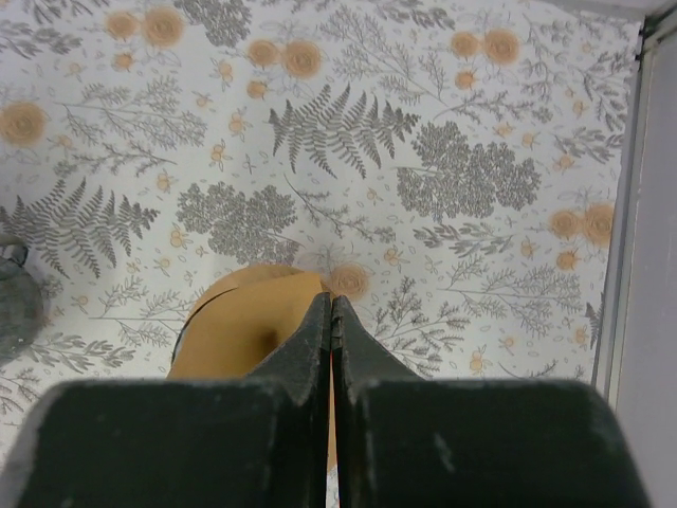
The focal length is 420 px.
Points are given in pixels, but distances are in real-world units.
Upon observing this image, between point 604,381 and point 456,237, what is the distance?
222mm

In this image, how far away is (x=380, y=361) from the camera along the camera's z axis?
0.285ft

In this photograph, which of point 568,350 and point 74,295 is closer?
point 74,295

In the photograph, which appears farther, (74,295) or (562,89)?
(562,89)

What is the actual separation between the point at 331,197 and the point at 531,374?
0.917 ft

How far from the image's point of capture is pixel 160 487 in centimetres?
3.0

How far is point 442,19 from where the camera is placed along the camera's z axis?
44.3 centimetres

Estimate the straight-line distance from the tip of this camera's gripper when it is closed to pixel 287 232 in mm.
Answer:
282

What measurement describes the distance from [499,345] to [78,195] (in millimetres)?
458

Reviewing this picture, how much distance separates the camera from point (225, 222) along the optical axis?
42.1 centimetres

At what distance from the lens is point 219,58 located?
0.43 metres

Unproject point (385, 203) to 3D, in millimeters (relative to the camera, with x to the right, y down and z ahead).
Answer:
(51, -54, 431)

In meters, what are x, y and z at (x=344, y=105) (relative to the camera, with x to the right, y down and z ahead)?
(0.008, -0.157, 0.433)

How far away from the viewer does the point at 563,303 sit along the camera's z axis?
0.44 m

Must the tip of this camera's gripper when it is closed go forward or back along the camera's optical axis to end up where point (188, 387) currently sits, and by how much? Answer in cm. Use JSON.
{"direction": "back", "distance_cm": 11.5}

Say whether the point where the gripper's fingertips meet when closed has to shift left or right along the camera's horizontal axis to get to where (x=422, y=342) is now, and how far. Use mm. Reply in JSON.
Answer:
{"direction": "right", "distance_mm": 91}

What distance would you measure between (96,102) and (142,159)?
75 mm

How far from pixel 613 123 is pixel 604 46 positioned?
0.284 ft

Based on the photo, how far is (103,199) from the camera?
0.41 m

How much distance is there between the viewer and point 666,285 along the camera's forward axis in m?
0.42

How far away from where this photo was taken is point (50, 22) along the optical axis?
419 millimetres

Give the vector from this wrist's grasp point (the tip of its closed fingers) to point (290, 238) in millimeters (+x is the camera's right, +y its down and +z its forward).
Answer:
(-45, -35, 274)

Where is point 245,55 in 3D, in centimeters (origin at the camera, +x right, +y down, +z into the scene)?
(-9.4, -20.8, 42.9)

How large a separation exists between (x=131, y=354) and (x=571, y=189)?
48.9 cm

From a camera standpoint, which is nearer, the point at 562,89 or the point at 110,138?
the point at 110,138
